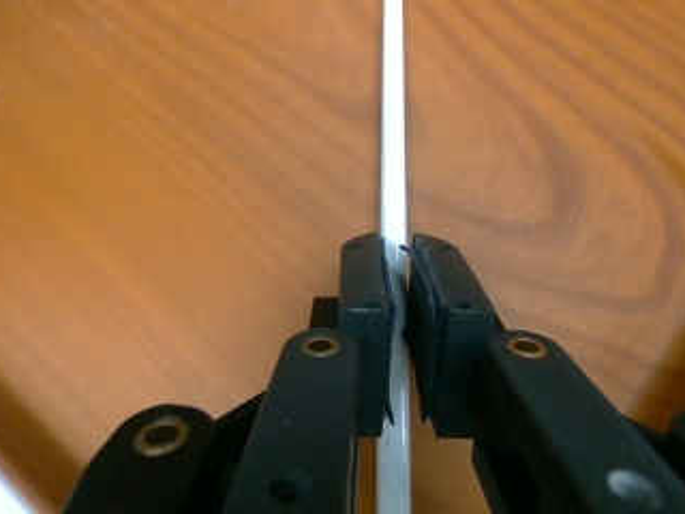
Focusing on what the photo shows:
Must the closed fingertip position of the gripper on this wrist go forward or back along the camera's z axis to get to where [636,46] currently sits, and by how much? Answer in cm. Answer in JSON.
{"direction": "forward", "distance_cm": 1.9}

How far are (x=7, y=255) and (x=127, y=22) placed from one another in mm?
72

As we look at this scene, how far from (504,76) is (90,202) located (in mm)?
115

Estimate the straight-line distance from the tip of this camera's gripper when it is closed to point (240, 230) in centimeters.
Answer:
4.0

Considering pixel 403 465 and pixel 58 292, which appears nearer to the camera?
pixel 403 465

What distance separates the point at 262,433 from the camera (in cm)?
5.3

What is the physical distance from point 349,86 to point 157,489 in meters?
0.11

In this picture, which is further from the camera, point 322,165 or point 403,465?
point 322,165

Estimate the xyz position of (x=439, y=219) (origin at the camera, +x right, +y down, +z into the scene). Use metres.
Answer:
(0.025, -0.009, 0.118)

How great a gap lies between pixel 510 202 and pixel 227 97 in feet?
0.26

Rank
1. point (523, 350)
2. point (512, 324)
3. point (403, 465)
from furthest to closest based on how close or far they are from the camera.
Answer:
point (512, 324), point (403, 465), point (523, 350)

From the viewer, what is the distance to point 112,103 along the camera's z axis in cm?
12.6

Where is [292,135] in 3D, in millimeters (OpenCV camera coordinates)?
(-13, -32, 123)

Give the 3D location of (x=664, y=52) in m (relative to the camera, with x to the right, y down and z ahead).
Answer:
(0.093, -0.059, 0.131)

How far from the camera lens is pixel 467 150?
122 mm

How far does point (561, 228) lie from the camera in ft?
0.38

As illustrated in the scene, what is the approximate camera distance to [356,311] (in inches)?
2.94

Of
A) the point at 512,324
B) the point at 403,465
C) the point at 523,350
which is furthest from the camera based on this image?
the point at 512,324

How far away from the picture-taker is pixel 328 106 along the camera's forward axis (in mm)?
126

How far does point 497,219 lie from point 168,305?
0.08 meters

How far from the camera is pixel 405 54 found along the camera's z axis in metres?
0.13

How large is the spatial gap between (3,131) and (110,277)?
0.05 m

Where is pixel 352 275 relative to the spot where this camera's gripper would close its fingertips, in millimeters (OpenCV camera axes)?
(-10, -5, -27)

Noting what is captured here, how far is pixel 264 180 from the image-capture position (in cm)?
12.0

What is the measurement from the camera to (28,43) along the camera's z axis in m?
0.13

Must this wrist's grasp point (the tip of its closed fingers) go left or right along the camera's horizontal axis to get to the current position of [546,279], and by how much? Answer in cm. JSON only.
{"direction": "right", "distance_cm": 3.9}

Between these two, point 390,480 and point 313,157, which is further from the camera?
point 313,157
